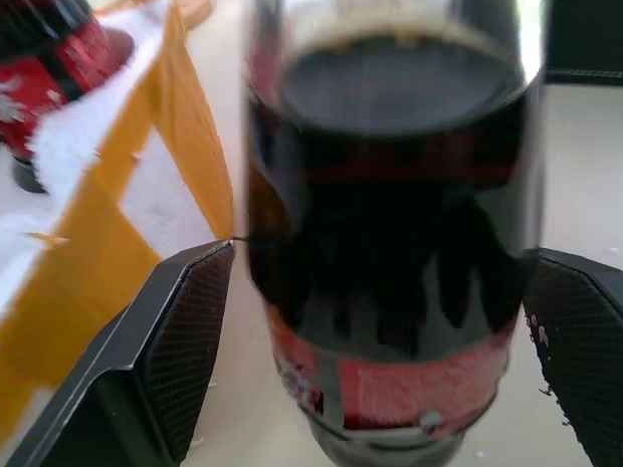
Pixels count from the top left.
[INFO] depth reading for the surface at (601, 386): 2.6 inches
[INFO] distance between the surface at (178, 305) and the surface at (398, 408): 1.7 inches
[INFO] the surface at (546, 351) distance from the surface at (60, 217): 4.3 inches
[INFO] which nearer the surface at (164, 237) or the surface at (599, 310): the surface at (599, 310)
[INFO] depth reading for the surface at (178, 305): 2.6 inches
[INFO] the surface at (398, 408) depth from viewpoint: 2.9 inches
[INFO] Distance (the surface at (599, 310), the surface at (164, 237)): 4.6 inches
